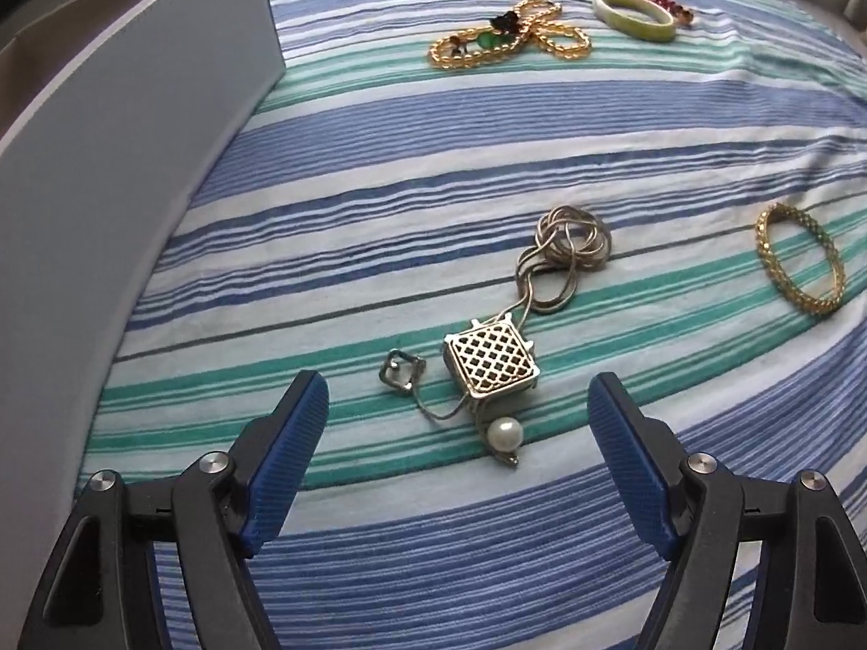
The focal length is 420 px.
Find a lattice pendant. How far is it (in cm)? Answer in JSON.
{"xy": [491, 362], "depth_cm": 12.8}
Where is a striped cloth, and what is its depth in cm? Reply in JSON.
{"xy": [365, 217], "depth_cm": 17.4}
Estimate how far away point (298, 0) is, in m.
0.31
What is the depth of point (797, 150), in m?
0.22
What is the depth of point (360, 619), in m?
0.09
